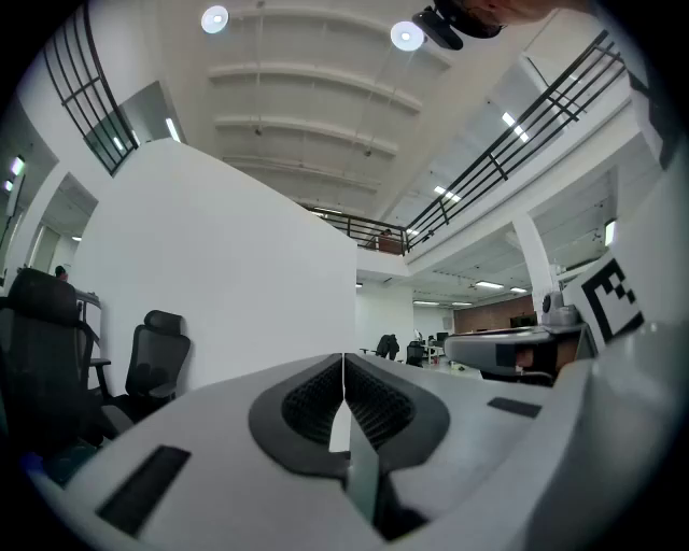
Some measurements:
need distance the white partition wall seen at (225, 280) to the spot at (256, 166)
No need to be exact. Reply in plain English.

A string stretched from the white partition wall seen at (225, 280) to the spot at (256, 166) would measure 550 cm.

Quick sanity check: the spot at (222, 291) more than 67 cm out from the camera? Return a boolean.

True

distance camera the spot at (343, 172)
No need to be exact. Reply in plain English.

Seen from the camera, the spot at (343, 172) lies at a depth of 517 cm.

